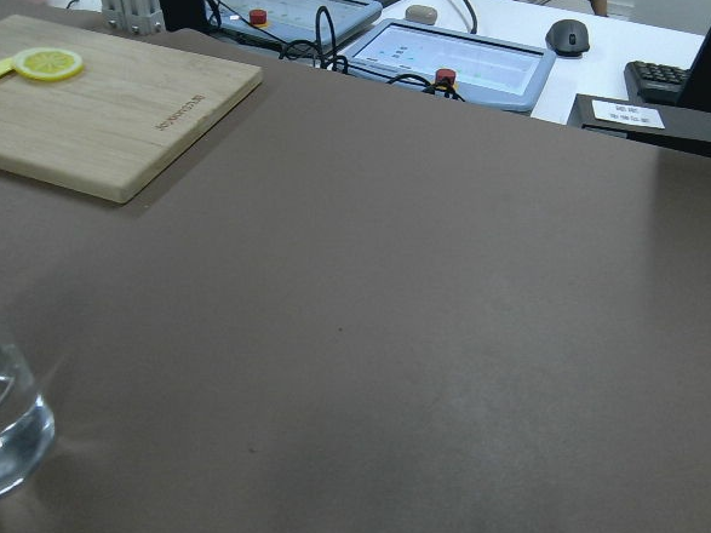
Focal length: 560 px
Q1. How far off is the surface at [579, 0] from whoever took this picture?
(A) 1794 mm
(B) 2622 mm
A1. (A) 1794 mm

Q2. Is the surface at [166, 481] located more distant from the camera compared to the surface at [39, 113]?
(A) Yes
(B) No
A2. (B) No

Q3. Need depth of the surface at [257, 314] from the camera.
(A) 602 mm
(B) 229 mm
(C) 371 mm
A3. (C) 371 mm

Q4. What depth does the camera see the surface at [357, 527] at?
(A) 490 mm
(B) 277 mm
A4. (B) 277 mm

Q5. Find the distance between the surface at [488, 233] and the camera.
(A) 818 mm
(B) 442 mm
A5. (B) 442 mm

